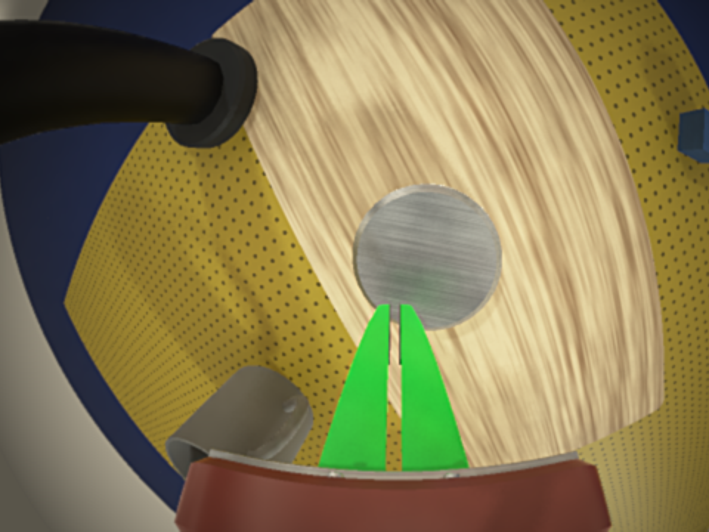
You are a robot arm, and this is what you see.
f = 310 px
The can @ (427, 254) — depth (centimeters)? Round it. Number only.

16

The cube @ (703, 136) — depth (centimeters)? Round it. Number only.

9

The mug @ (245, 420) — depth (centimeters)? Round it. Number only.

20

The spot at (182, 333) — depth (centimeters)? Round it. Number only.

29

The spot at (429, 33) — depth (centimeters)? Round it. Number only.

16

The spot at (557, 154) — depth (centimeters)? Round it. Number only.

16

